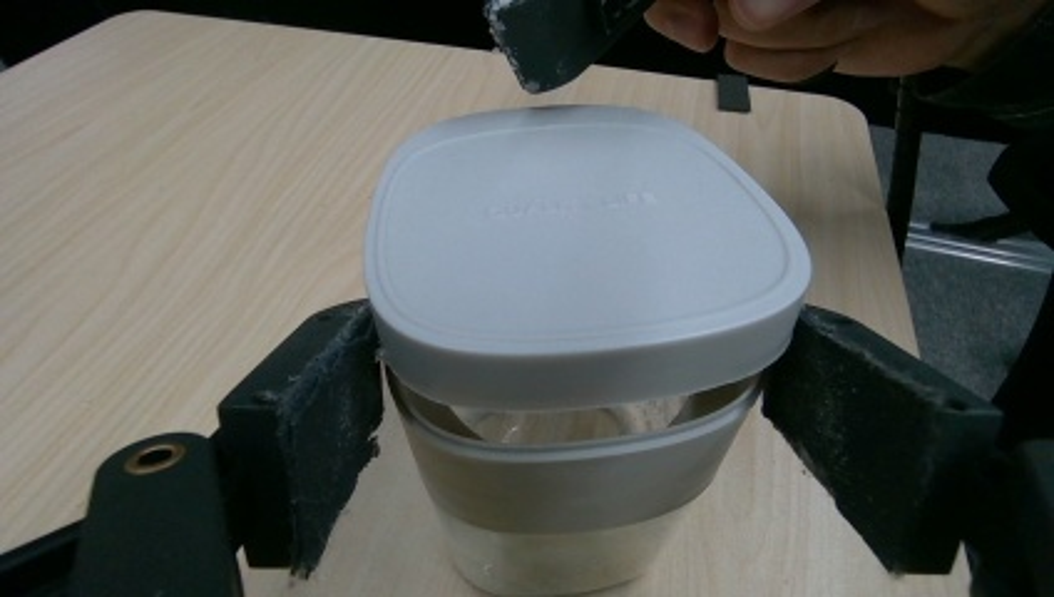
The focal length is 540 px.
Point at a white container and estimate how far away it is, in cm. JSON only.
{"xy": [587, 259], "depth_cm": 8.0}
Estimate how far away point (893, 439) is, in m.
0.07
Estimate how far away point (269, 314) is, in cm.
24.0
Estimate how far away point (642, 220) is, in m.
0.09
